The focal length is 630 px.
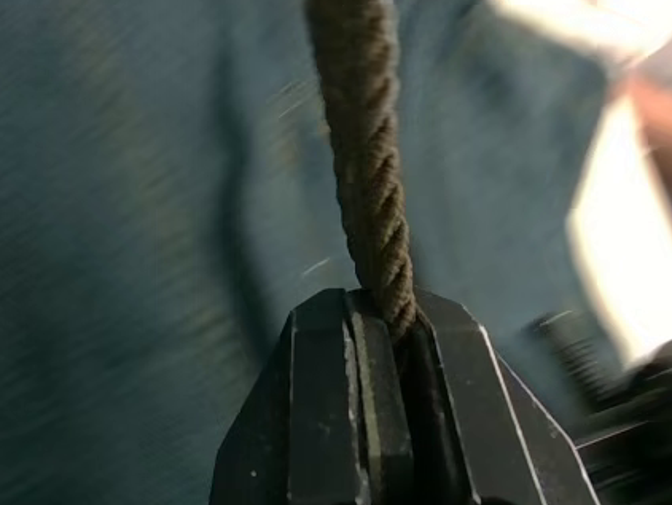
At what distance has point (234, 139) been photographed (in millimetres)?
151

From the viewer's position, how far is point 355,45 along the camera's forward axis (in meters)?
0.07

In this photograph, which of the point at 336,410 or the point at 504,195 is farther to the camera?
the point at 504,195

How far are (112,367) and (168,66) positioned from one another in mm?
71

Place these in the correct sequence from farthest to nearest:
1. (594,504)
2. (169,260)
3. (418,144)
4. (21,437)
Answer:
(418,144)
(169,260)
(21,437)
(594,504)

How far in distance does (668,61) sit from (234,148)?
2.784 feet

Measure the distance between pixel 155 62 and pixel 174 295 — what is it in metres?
0.06

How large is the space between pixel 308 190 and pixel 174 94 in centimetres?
4.0

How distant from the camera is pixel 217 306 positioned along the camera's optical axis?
12.7cm

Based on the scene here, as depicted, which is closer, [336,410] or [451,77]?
[336,410]

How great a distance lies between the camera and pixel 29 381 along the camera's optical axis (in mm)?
100

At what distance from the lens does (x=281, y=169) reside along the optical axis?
15.8 centimetres

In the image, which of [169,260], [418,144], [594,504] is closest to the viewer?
[594,504]

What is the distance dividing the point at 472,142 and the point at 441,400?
0.672 feet

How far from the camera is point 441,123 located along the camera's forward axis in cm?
24.0

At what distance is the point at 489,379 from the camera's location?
0.07 m

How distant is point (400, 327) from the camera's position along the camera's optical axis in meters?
0.07

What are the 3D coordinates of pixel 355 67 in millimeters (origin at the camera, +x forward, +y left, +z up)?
(69, -2, 20)

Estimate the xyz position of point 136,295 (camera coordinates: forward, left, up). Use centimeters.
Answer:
(11.5, 3.7, -0.8)

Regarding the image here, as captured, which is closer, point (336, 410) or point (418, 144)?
point (336, 410)

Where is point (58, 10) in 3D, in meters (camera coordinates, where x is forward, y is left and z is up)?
(0.126, 0.055, 0.048)

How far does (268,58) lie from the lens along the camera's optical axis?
0.17 metres

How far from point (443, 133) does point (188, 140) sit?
0.12 m
